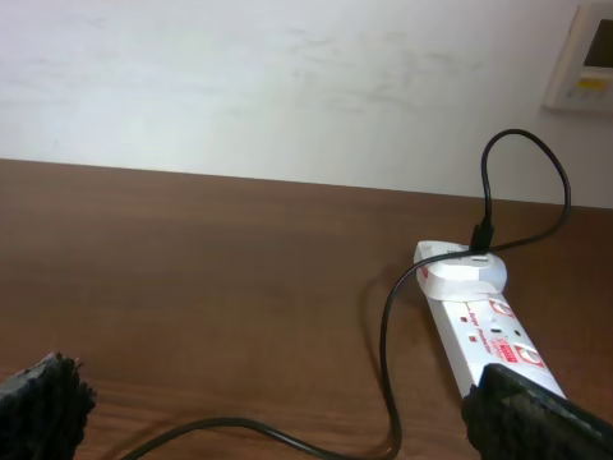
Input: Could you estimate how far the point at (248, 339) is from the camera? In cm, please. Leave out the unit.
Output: 33.7
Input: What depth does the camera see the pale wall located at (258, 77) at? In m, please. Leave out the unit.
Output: 0.556
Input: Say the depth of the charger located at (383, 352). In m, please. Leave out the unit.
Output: 0.335
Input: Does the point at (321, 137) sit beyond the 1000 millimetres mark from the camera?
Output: No.
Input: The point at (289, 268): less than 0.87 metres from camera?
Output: Yes.
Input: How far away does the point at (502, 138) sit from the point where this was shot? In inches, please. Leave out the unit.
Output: 23.5
